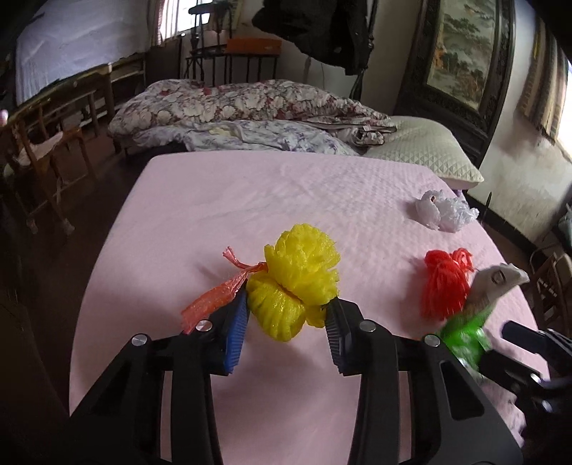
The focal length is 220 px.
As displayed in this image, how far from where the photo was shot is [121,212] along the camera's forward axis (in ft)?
0.606

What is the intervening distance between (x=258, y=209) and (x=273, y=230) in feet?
0.097

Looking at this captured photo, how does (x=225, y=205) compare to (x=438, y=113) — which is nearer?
(x=225, y=205)

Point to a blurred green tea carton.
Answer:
(468, 325)

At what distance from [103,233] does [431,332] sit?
1.159 metres

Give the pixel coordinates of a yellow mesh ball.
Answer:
[297,283]

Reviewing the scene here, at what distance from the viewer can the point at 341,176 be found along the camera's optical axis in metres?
0.265

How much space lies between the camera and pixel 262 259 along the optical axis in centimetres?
16.6

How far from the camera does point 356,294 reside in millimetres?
151

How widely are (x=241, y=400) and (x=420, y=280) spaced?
0.165 metres

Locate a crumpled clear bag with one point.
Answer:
[444,212]

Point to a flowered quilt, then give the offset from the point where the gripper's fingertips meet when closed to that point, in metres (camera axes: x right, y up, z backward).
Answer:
(250,103), offset (-0.178, 0.641, -0.805)

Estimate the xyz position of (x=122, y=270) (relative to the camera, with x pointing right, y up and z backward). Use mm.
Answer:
(-132, -33, -139)

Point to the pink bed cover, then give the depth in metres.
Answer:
(250,200), 0.214 metres

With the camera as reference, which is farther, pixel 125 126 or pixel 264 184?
pixel 125 126

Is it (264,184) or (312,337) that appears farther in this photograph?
(264,184)

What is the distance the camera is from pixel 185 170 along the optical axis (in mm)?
244

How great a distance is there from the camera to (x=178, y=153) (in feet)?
0.907

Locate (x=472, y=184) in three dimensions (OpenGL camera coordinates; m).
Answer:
(0.486, 0.117, -0.415)

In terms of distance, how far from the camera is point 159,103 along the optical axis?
794 mm

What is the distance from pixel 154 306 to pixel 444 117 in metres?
1.333

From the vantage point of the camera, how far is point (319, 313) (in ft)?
0.335

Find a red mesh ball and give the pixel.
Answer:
[445,283]
